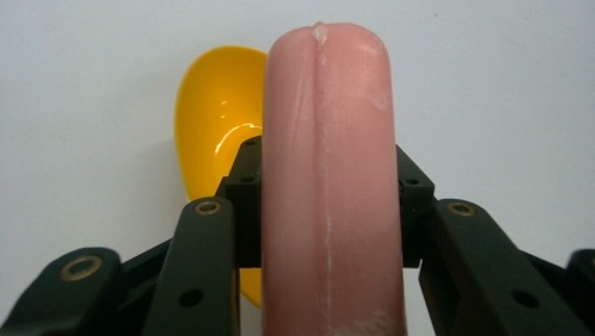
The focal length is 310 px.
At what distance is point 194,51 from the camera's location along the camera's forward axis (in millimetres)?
196

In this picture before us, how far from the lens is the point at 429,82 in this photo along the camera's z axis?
22.7 centimetres

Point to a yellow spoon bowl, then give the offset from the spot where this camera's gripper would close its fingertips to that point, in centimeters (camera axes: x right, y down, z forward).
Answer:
[212, 134], offset (-4.5, -1.2, 3.6)

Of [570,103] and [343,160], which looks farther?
[570,103]

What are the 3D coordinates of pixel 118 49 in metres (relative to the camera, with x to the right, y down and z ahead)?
(-0.110, -0.073, 0.185)

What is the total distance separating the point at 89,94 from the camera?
173 millimetres

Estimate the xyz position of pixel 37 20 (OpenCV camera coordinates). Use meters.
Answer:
(-0.155, -0.089, 0.181)

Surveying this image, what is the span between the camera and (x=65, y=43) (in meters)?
0.18

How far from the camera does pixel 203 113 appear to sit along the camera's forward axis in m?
0.14

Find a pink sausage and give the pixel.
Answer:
[330,183]

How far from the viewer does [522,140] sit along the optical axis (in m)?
0.23

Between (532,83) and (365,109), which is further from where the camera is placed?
(532,83)

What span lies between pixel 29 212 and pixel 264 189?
142 mm

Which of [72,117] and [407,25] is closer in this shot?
[72,117]

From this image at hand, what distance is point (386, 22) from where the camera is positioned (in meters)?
0.24

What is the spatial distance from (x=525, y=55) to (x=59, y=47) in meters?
0.35

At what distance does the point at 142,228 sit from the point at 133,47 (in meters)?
0.11

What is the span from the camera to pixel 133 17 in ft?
0.64

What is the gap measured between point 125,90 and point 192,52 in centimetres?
4.8
